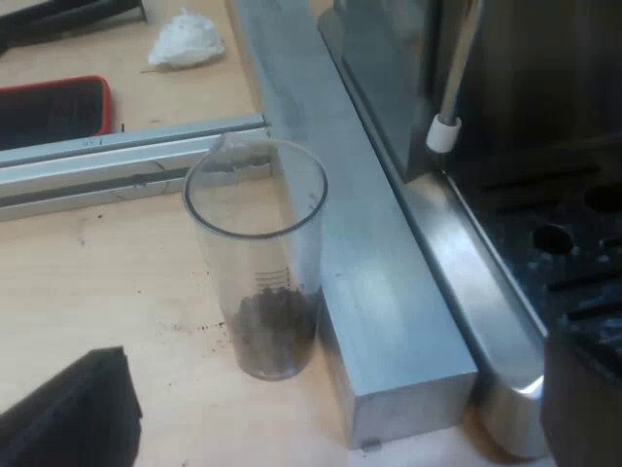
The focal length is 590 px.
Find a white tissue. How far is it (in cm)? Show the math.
Location: (189, 41)
Opposite edges: (149, 54), (213, 26)
Size in pixels = √((213 - 149)² + (54 - 26)²) = 70 px
True size ≈ 5.2 cm
Depth = focal length × true size / size in pixels = 590 × 5.2 / 70 = 43.8 cm
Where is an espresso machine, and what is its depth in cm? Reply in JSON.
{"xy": [487, 101], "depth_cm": 27.6}
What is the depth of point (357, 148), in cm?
31.8
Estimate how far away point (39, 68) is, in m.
0.45
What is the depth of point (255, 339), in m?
0.25
